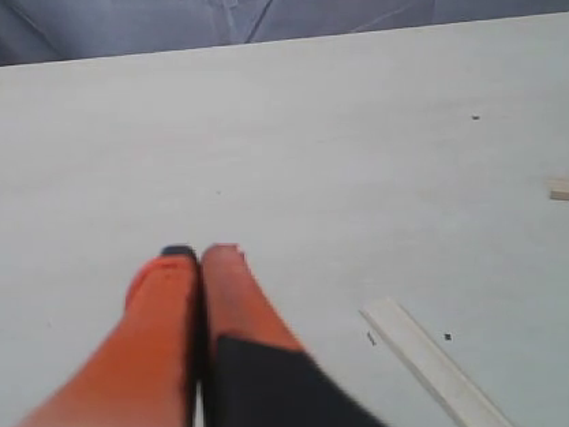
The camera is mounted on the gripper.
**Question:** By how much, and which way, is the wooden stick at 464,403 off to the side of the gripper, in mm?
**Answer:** right: 124 millimeters

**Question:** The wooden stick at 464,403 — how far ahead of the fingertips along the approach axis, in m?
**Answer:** 0.149 meters

